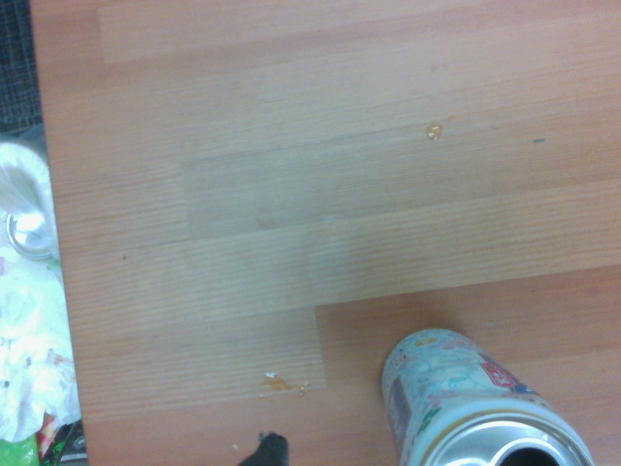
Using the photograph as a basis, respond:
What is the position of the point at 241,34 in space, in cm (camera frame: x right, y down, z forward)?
(-3.8, -10.4, 31.9)

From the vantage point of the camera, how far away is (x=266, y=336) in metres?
0.314

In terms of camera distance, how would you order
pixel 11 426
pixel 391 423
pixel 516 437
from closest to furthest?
pixel 516 437 < pixel 391 423 < pixel 11 426

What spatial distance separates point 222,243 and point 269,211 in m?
0.030

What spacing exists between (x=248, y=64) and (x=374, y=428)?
0.672 feet

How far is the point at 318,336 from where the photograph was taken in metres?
0.313

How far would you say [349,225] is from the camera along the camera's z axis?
1.031ft

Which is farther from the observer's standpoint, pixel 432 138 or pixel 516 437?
pixel 432 138

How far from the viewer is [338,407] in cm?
31.1

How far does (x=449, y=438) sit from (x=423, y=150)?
17.7 centimetres

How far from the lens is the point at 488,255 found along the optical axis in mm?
311

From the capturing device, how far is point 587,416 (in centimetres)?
30.6

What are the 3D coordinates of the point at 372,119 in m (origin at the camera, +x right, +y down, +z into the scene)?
(0.032, -0.058, 0.316)

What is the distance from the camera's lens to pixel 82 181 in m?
0.321

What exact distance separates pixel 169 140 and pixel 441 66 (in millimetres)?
151

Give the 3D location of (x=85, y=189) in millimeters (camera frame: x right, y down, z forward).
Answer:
(-122, -20, 321)

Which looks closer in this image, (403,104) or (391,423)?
(391,423)

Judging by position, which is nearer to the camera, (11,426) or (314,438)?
(314,438)

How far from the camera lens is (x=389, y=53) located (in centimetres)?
31.6

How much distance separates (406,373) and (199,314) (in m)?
0.122

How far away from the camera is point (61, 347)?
50.6cm

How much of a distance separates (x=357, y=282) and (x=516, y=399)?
0.468 feet

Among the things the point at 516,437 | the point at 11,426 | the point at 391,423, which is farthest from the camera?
the point at 11,426
